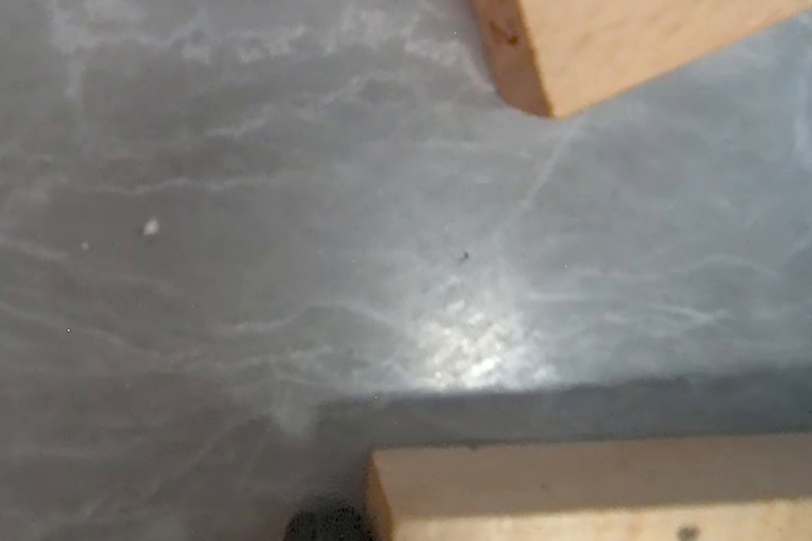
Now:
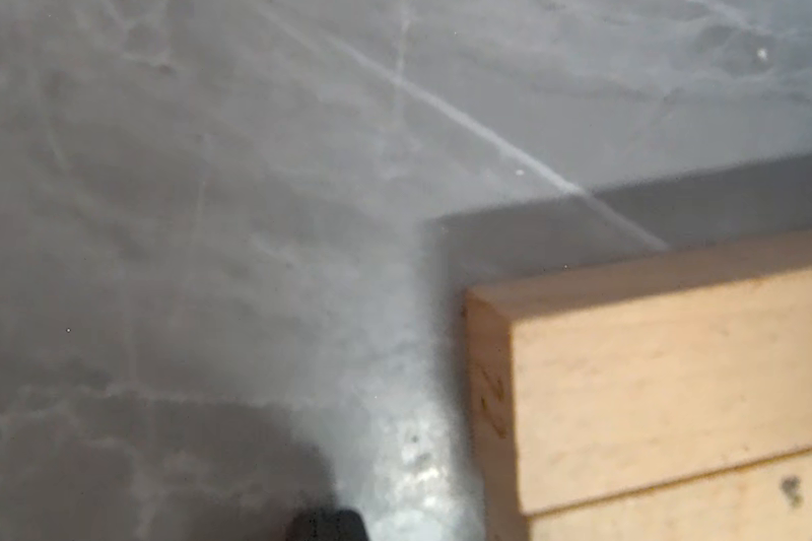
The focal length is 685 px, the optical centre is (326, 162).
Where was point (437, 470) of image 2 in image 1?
[418, 9]
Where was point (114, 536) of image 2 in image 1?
[43, 99]
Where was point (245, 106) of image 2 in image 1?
out of view
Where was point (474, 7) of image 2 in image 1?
out of view
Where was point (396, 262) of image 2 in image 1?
out of view
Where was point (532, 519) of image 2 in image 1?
out of view
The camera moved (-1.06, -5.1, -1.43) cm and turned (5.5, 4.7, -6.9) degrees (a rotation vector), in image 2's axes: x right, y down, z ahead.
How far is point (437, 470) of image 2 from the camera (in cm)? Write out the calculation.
Match in image 1: (418, 9)
Lens distortion: small, but non-square pixels can throw off triangulation
Estimated depth ≈ 10.1 cm
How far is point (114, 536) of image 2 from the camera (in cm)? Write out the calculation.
Match in image 1: (43, 99)
Lens distortion: small, but non-square pixels can throw off triangulation
Estimated depth ≈ 9.2 cm
